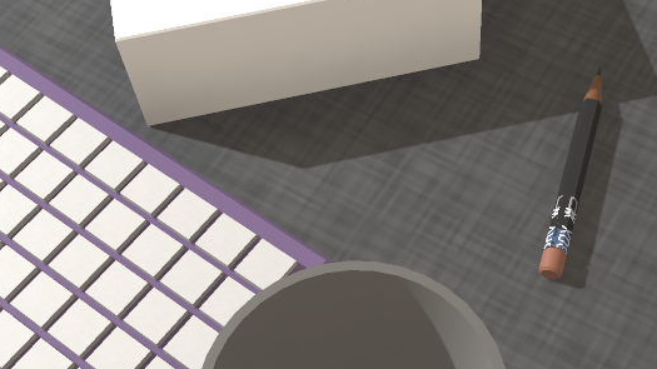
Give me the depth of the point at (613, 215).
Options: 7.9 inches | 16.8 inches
16.8 inches
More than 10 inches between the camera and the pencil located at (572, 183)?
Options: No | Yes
Yes
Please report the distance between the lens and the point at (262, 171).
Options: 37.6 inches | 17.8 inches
17.8 inches
